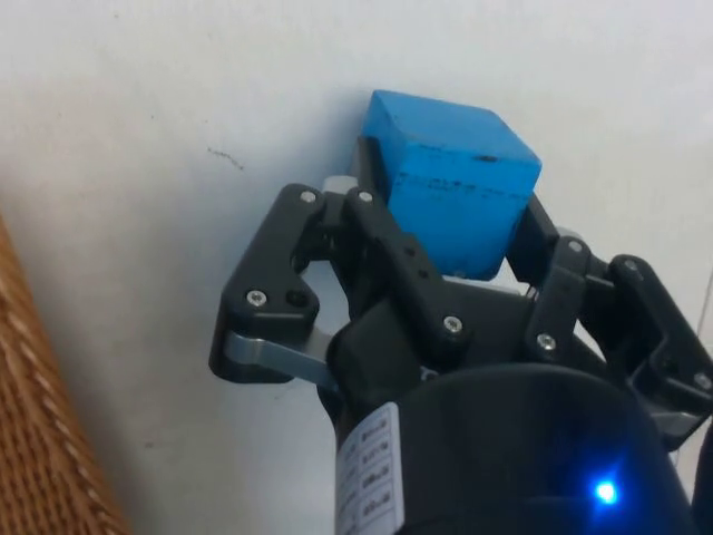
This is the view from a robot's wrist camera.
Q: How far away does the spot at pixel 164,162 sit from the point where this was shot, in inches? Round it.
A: About 11 inches
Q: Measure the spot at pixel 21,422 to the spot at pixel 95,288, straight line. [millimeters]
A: About 69 millimeters
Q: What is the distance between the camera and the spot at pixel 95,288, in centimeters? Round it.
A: About 29 centimeters
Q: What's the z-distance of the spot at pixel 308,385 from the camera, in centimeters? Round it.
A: About 35 centimeters
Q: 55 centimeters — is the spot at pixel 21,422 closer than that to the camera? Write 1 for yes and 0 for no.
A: 1
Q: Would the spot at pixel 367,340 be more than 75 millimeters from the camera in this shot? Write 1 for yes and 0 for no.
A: 1
